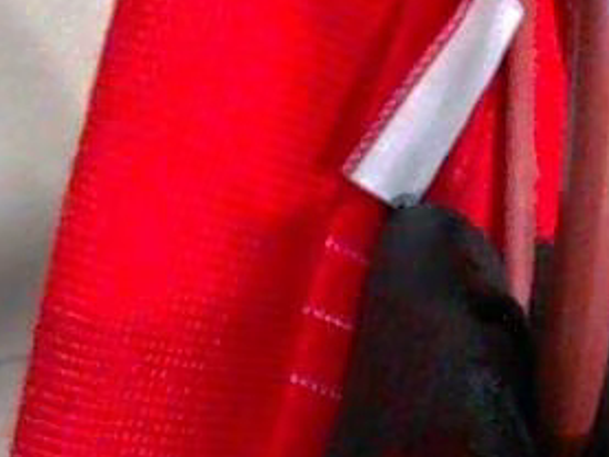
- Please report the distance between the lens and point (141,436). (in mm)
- 84 millimetres
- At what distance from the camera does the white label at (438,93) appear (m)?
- 0.104 metres
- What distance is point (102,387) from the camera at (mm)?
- 83 millimetres
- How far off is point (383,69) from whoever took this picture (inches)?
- 3.9 inches
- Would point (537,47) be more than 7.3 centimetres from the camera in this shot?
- Yes
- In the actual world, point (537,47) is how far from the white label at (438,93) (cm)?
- 2.9 centimetres
